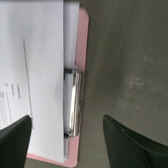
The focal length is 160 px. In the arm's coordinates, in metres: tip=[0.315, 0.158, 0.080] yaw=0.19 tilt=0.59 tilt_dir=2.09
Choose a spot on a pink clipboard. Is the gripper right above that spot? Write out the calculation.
Pink clipboard: at (82, 24)
Spot straight below the gripper: (78, 97)
Offset right in the image ≈ 0.003 m
Offset up in the image ≈ 0.089 m
Image right, in the arm's axes = (cos(yaw), sin(yaw)) = (cos(0.19), sin(0.19)) = (0.982, 0.189)
Image up, in the arm's axes = (-sin(yaw), cos(yaw)) = (-0.189, 0.982)
Move = offset right * image right + offset up * image up = 0.003 * (0.982, 0.189) + 0.089 * (-0.189, 0.982) = (-0.014, 0.088) m
New position = tip + move = (0.315, 0.158) + (-0.014, 0.088) = (0.301, 0.246) m
Distance to move = sqrt((-0.014)^2 + 0.088^2) = 0.089 m
Lined up (within 0.02 m)? 0.089 >= 0.02, so no
